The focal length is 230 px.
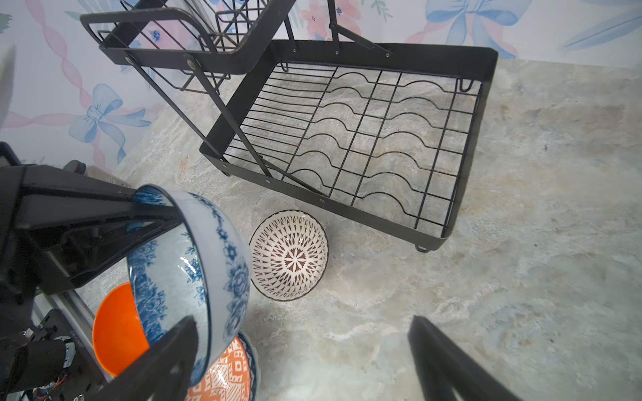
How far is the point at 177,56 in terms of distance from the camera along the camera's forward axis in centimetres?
18.7

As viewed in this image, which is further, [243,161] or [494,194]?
[243,161]

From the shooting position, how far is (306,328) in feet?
1.02

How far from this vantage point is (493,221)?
11.71 inches

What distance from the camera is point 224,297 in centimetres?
11.5

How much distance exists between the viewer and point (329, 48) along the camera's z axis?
0.42m

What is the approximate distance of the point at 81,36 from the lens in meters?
0.50

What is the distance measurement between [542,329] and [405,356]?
14.8 centimetres

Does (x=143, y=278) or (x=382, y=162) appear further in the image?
(x=382, y=162)

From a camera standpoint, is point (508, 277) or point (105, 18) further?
point (508, 277)

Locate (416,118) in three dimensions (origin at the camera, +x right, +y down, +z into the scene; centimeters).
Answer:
(18.5, -12.7, 37.1)

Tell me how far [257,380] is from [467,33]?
592mm

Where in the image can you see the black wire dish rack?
(364, 211)

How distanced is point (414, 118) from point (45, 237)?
435 mm

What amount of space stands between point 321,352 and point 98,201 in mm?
285

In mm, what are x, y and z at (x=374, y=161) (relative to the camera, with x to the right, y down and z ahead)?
(115, -60, 371)

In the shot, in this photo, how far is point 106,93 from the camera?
1.850ft

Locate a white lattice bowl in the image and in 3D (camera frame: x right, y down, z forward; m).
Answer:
[288,255], at (-0.024, 0.078, 0.342)

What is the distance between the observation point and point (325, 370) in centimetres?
28.6
